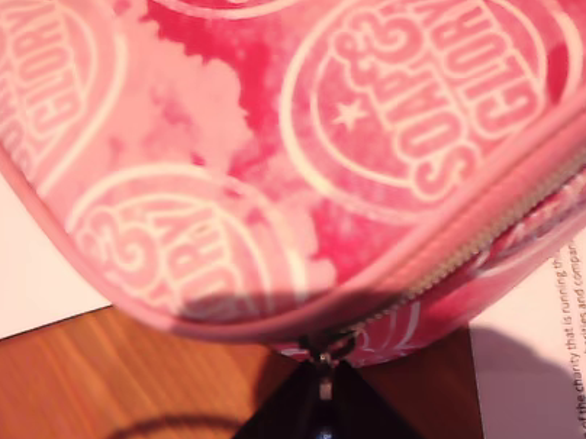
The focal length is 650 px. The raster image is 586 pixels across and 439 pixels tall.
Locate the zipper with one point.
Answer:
(521,205)

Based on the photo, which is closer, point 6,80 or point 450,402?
point 6,80

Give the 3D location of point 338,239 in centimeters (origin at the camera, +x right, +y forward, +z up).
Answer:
(0.8, 11.2, -0.3)

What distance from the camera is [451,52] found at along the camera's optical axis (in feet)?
0.38

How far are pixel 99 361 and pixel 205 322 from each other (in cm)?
12.1

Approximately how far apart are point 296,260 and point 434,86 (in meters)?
0.04

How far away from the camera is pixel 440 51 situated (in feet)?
0.38

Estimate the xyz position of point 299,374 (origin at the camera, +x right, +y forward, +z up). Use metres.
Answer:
(0.001, 0.121, -0.029)

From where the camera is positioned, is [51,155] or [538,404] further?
[538,404]

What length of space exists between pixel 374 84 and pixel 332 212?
2.4 cm

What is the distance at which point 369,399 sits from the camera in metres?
0.11

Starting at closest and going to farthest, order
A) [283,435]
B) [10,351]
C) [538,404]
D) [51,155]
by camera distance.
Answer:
[283,435] → [51,155] → [538,404] → [10,351]

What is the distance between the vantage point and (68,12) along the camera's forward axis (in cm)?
14.2

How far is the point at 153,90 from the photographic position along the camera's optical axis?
13.0cm

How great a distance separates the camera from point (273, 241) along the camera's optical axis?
11.5 centimetres

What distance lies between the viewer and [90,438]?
0.698 feet

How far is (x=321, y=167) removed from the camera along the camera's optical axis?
116mm
